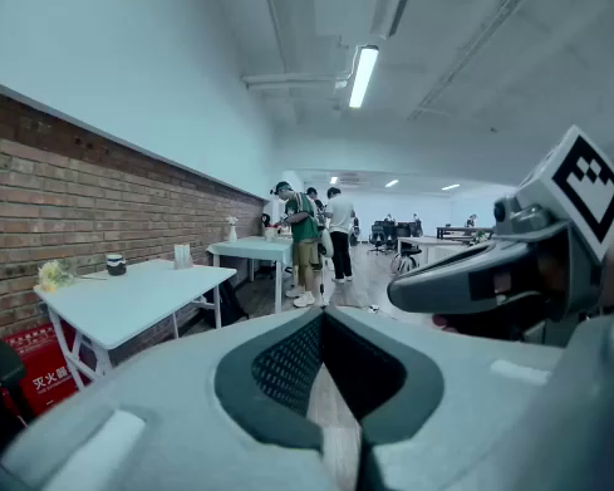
From the camera, how far is the point at (289,206)?
(a) 7 ft
(b) 4 ft
a
How far is the point at (176,168) from me, looking through this camera?
(a) 4 ft
(b) 6 ft
a
The point at (312,150) closer than 20 ft to the lens?
(a) No
(b) Yes
b
How do the point at (389,309) and the point at (412,141) compare, which is closer to the camera?
(a) the point at (389,309)
(b) the point at (412,141)
a
Compute the depth of the point at (254,119) in camera coordinates.
(a) 2 ft
(b) 8 ft
(c) 4 ft
(d) 16 ft
b
Please compute the straight-line distance between the point at (412,141) and the point at (451,109).
(a) 4 ft
(b) 6 ft
a
